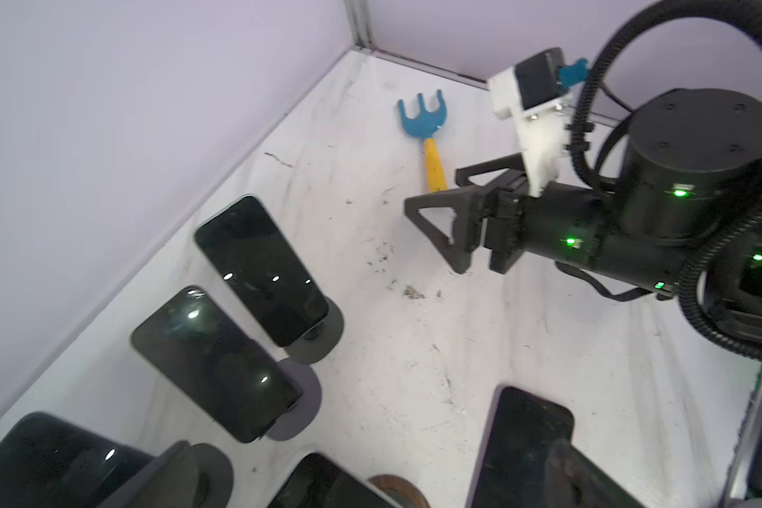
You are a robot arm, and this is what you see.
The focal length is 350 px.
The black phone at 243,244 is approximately 6.8 cm in width.
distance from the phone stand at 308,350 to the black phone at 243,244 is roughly 15.7 cm
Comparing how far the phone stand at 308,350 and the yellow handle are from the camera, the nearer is the phone stand.
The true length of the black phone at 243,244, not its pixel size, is 14.3 cm.
